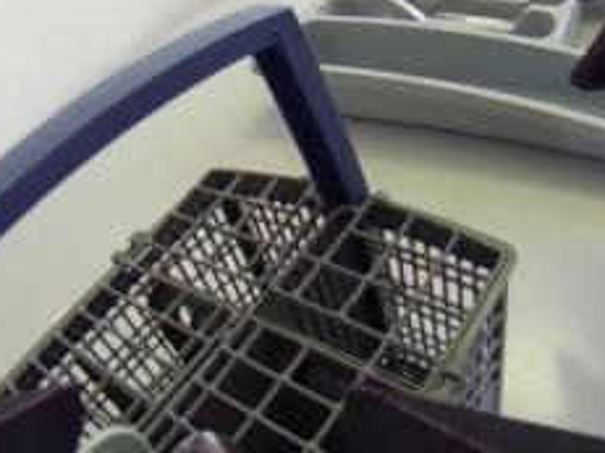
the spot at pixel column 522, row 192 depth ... 38.0 centimetres
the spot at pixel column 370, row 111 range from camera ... 46.9 centimetres
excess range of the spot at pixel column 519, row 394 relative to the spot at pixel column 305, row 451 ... 11.9 centimetres
